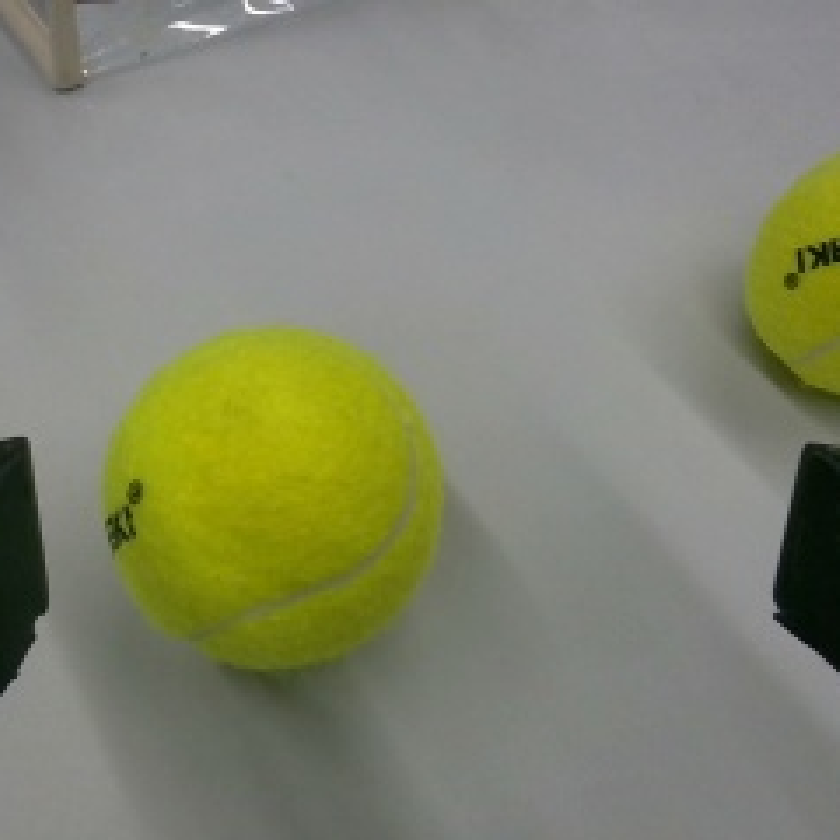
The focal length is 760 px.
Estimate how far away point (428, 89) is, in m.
0.277
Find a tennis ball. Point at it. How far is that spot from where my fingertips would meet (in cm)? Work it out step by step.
Where the fingertips would meet: pixel (405, 463), depth ≈ 11.2 cm
Tennis ball: pixel (271, 470), depth ≈ 12.0 cm
Ahead = object depth − fingertip depth = 12.0 − 11.2 = 0.8 cm
Right of the fingertips ≈ -2.0 cm
Down from the fingertips ≈ 0.2 cm
Total distance = √(ahead² + right² + down²) = √(0.8² + (-2.0)² + 0.2²) = 2.2 cm
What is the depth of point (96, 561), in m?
0.178
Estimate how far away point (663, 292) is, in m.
0.230
